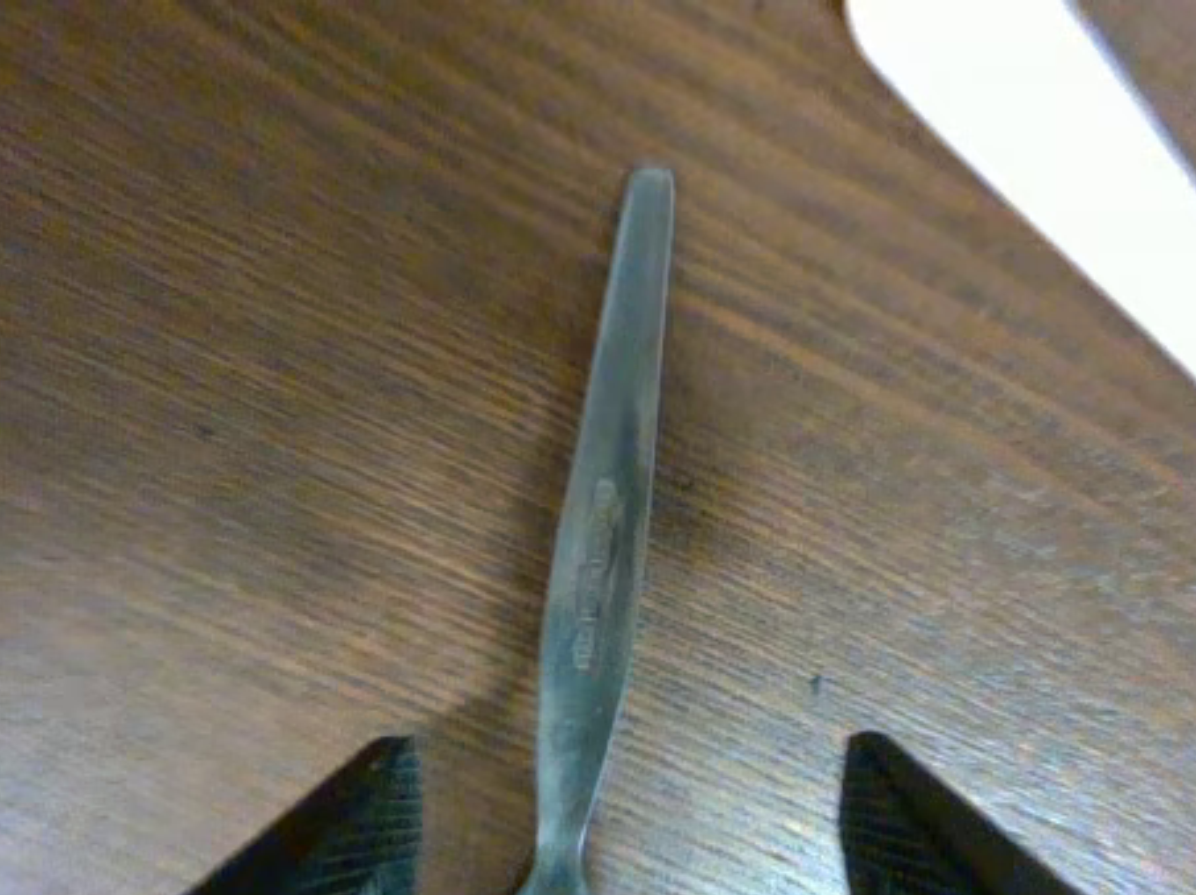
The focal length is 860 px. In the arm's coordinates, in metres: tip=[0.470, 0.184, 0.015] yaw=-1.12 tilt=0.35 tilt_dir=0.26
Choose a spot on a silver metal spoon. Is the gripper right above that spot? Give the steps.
Silver metal spoon: at (619, 386)
Where the gripper would land: (617, 693)
Offset right in the image ≈ 0.001 m
Offset up in the image ≈ 0.043 m
Image right, in the arm's axes = (cos(yaw), sin(yaw)) = (cos(-1.12), sin(-1.12)) = (0.436, -0.900)
Image up, in the arm's axes = (-sin(yaw), cos(yaw)) = (0.900, 0.436)
Move = offset right · image right + offset up · image up = 0.001 · (0.436, -0.900) + 0.043 · (0.900, 0.436) = (0.039, 0.018) m
New position = tip + move = (0.470, 0.184) + (0.039, 0.018) = (0.509, 0.202) m
Distance to move = √(0.039² + 0.018²) = 0.043 m
Lined up (within 0.02 m)? 0.043 ≥ 0.02, so no
